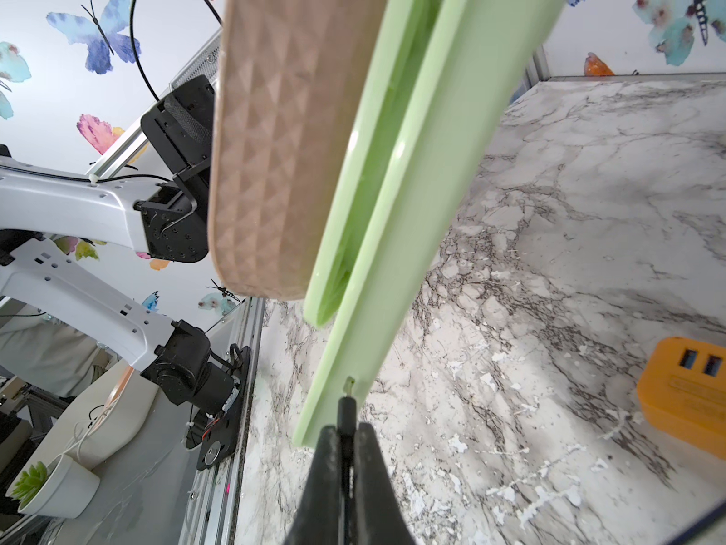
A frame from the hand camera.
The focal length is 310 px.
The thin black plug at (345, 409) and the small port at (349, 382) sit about 0.8 inches from each other.
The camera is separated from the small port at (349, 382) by 4.3 inches.
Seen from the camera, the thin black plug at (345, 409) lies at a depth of 3.5 inches.
